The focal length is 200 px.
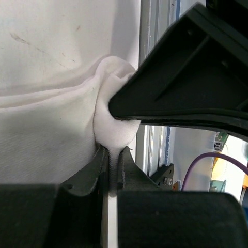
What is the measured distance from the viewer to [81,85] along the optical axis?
0.13m

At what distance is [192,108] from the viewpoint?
0.12 m

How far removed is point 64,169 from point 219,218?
119 millimetres

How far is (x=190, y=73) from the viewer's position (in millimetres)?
124

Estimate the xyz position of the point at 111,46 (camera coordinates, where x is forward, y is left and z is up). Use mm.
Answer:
(155, 10, 59)

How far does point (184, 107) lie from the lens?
121mm

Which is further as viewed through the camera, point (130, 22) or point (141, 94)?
point (130, 22)

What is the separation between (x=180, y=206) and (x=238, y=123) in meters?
0.09

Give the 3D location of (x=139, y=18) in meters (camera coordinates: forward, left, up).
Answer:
(0.180, -0.014, 0.095)

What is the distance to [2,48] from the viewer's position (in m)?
0.09

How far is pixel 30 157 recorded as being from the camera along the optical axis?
0.368 feet

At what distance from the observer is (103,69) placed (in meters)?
0.15

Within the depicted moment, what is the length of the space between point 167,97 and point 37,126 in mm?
80

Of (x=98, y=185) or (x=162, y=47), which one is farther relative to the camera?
(x=162, y=47)

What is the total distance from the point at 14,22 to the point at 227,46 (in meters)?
0.10

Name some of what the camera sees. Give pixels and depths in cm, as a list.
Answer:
- white sock (37, 134): 11.4 cm

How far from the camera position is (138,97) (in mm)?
138

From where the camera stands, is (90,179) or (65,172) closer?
(90,179)
